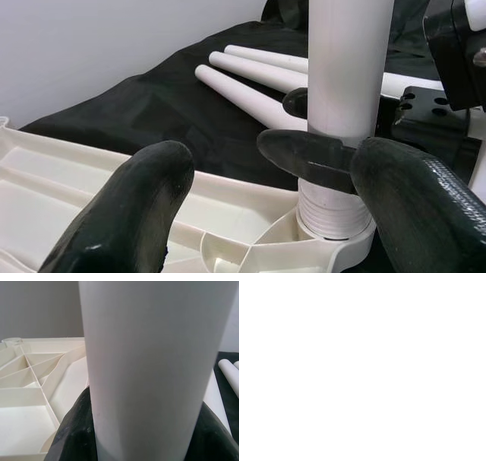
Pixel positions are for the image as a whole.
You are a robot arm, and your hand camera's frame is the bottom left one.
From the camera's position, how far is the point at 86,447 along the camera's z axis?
59mm

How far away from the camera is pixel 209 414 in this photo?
6.2cm

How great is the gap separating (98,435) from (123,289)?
0.051 m

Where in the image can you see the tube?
(149,366)

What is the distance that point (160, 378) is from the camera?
0.050 m

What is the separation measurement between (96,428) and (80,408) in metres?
0.011

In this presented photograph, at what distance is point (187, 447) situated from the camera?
0.061 m

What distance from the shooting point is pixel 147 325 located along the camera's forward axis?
4.3 centimetres

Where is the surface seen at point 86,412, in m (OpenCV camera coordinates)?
(-0.013, 0.017, 0.061)

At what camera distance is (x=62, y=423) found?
61 millimetres

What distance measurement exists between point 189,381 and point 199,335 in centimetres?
1.6

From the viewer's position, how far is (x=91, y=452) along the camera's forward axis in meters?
0.061

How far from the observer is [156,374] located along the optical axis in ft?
0.160

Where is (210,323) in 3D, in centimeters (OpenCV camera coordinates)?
(2.8, -1.4, 4.6)

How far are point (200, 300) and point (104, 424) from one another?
0.050 m
